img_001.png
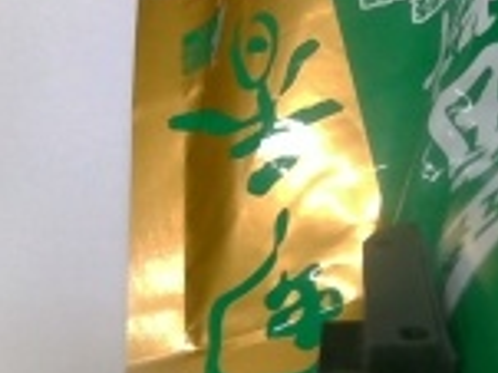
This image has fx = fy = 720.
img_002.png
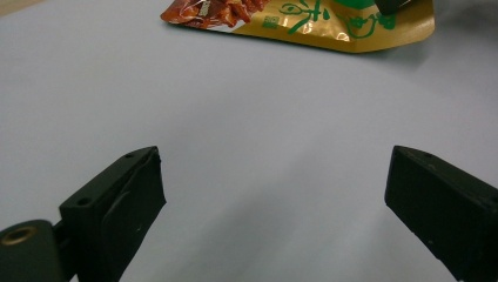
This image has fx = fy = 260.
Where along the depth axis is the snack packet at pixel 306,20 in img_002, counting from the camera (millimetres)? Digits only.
219

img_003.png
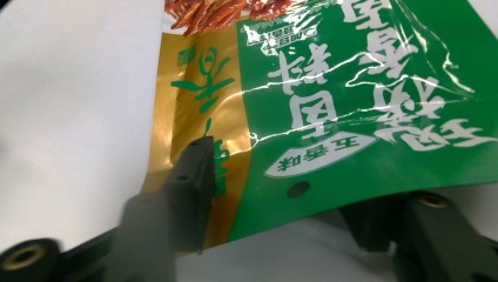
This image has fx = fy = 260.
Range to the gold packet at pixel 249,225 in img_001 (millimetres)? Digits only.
144

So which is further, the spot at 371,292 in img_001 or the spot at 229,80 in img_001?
spot at 229,80 in img_001

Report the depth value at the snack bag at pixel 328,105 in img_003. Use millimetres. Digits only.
89

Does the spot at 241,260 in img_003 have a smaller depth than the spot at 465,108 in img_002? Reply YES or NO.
YES.

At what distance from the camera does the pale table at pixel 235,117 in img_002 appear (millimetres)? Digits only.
180

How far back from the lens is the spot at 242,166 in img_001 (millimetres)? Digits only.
151

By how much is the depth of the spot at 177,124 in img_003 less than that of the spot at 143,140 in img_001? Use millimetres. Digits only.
47

